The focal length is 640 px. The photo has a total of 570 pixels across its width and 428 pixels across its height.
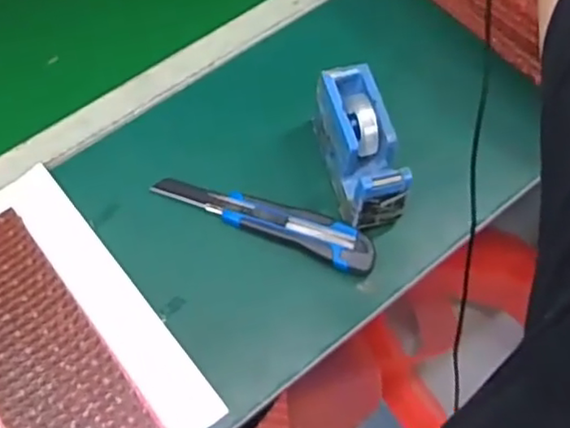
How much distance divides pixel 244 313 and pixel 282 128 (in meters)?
0.21

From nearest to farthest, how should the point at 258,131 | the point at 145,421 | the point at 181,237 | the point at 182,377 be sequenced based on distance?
the point at 145,421 < the point at 182,377 < the point at 181,237 < the point at 258,131

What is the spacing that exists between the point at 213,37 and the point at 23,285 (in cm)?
32.9

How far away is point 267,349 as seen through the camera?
0.54 meters

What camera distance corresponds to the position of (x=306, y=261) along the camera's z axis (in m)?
0.57

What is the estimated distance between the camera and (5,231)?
0.56 metres

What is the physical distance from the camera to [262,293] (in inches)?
22.03

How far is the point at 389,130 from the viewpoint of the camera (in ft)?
1.81

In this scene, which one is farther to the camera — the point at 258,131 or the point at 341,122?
the point at 258,131

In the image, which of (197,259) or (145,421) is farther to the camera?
(197,259)

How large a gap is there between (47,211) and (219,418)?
0.24 metres

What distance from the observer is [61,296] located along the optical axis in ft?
1.72

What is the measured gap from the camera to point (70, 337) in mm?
504

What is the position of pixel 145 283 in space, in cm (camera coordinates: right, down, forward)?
(-12.4, 6.2, 55.9)

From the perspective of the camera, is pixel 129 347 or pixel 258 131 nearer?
pixel 129 347

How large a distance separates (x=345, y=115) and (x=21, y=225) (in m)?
0.31

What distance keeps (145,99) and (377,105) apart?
24.2 cm

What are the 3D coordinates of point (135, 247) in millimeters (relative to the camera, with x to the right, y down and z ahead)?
(-136, 31, 572)

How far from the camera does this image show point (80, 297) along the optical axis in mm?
543

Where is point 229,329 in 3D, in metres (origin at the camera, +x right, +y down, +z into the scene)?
(-0.048, 0.099, 0.546)

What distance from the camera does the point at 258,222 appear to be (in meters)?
0.58

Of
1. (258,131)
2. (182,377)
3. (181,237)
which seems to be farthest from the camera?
(258,131)

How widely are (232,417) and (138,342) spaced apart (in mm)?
101
